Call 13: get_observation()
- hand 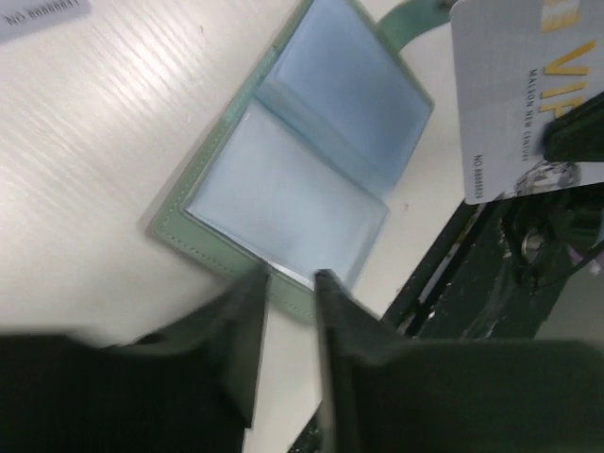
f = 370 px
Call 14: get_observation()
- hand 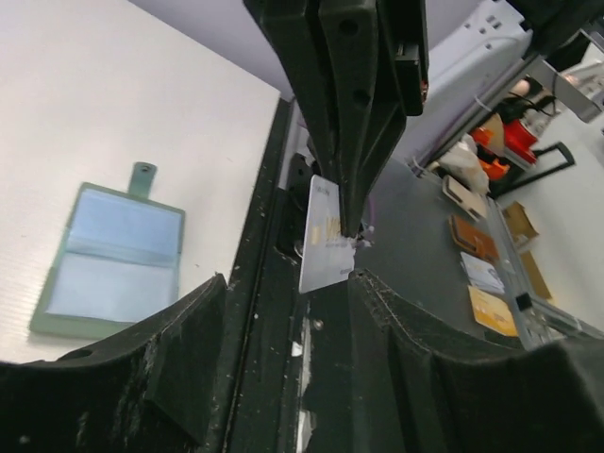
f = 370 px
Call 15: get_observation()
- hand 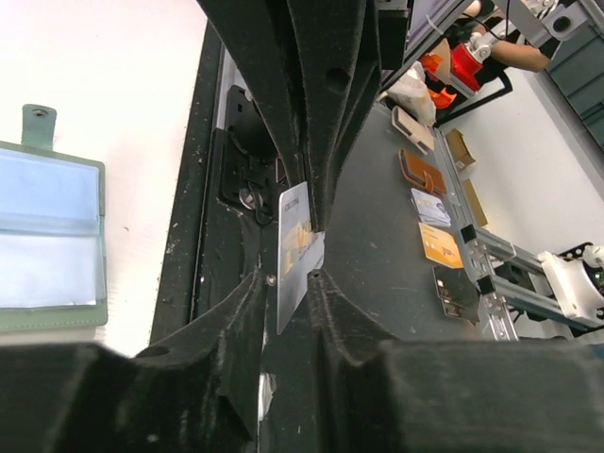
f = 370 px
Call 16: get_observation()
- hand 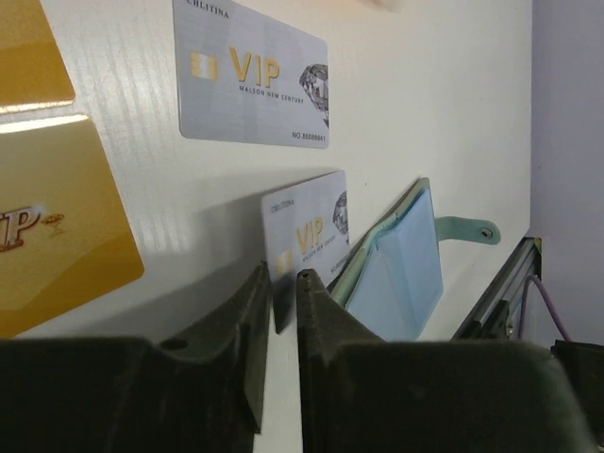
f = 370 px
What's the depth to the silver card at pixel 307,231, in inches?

approx. 6.6 inches

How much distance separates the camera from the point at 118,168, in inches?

approx. 4.6 inches

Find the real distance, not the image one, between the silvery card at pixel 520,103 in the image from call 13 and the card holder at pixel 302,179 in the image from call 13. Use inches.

approx. 3.7 inches

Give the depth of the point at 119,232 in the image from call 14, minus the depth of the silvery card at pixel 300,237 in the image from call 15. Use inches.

7.4 inches

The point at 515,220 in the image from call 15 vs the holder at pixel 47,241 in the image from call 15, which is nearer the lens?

the holder at pixel 47,241 in the image from call 15

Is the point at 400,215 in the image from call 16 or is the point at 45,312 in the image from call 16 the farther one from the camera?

the point at 400,215 in the image from call 16

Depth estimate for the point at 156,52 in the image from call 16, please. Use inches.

approx. 4.8 inches

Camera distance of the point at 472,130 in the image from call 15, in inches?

approx. 106.9 inches

